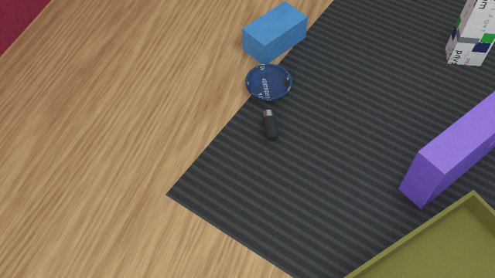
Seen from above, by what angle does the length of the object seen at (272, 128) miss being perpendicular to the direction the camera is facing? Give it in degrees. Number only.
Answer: 83
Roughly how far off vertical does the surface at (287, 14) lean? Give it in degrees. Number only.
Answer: 90
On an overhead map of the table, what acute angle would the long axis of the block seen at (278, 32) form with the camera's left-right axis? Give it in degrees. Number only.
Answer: 42
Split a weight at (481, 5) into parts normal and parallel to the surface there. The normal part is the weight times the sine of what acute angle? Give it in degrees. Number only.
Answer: 0
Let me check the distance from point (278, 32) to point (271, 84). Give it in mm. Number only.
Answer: 76
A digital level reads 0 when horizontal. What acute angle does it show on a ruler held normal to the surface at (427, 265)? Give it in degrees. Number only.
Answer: 90
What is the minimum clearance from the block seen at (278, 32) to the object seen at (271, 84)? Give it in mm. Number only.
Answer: 6
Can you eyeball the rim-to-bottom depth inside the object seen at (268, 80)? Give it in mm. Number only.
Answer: 10
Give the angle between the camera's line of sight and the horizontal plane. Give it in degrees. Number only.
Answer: 56
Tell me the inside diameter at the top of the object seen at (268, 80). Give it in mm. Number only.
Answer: 61
